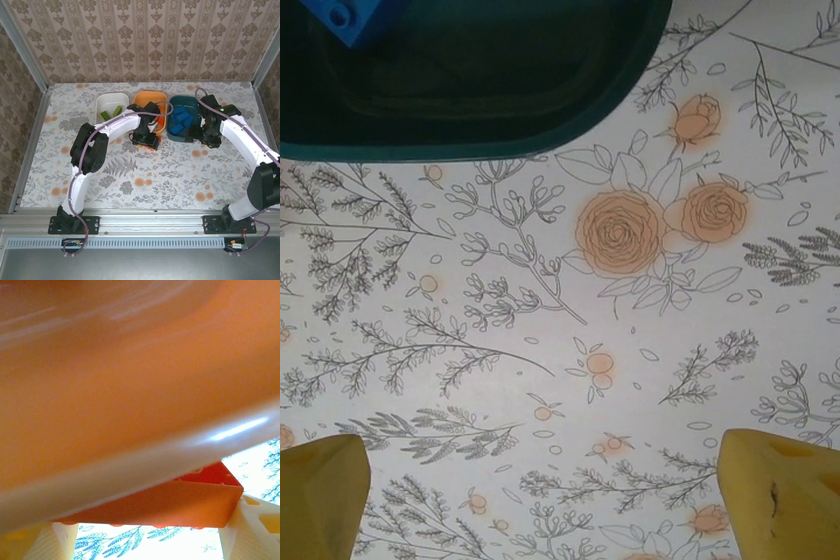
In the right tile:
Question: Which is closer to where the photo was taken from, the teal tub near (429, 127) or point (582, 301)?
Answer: The teal tub near (429, 127).

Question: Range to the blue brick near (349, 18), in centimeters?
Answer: Around 17.1 centimeters.

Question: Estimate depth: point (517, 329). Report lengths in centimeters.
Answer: Around 22.7 centimeters.

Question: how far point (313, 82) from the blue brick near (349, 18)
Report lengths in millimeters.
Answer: Around 36 millimeters.

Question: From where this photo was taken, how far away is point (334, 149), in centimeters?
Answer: Around 14.3 centimeters.

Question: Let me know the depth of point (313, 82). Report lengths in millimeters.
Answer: Around 191 millimeters.

